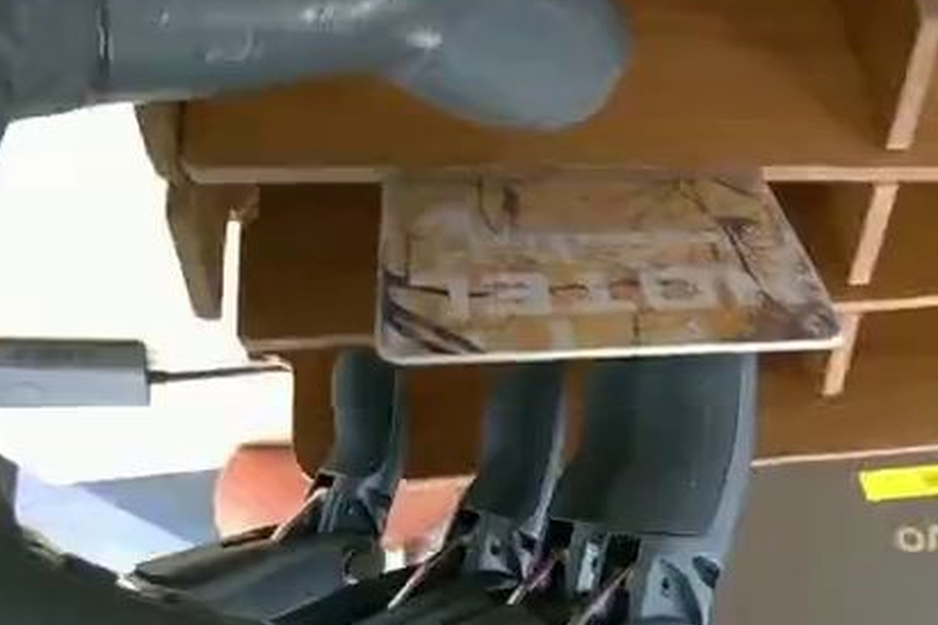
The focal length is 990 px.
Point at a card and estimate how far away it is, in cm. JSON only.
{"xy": [603, 265], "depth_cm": 12.0}
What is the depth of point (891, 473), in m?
0.37
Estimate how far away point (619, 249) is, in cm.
12.3
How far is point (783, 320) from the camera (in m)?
0.12
